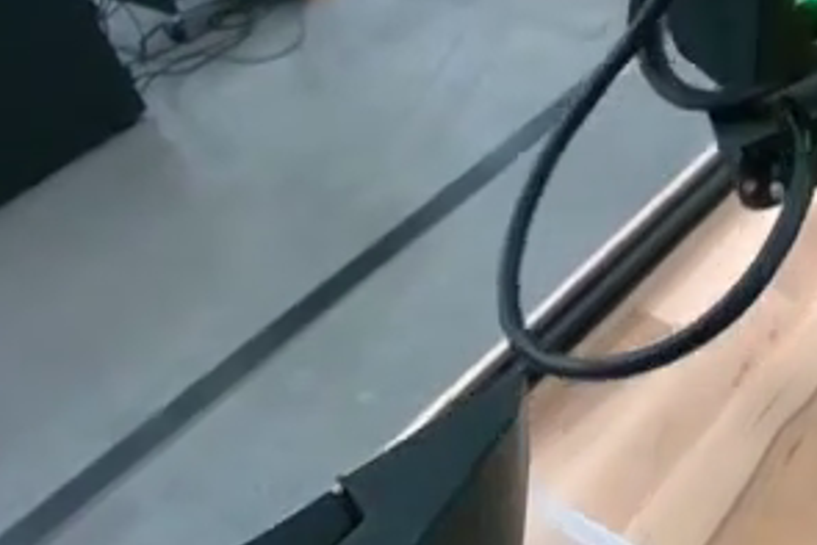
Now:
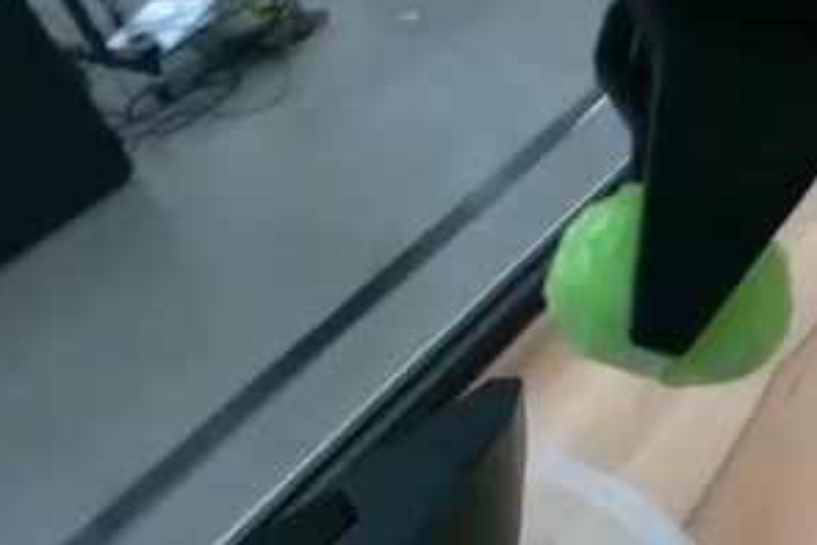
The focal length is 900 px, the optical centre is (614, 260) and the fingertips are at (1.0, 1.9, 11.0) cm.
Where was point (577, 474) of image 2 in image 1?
[582, 527]
